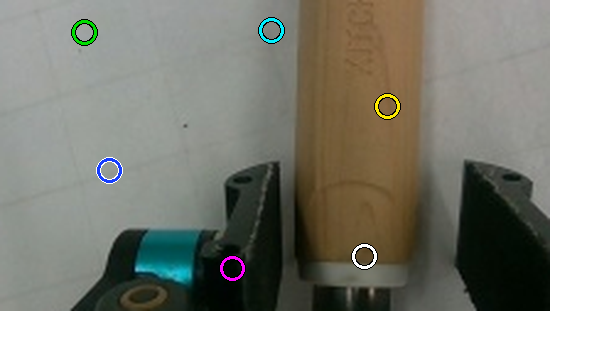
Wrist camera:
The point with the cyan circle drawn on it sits 115 millimeters from the camera.
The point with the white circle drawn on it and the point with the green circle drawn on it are 77 millimeters apart.
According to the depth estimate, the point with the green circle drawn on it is 121 millimeters from the camera.
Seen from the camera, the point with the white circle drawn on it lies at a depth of 92 millimeters.
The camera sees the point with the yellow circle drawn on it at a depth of 93 millimeters.
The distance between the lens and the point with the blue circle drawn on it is 117 millimeters.
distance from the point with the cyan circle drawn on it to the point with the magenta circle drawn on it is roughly 65 millimeters
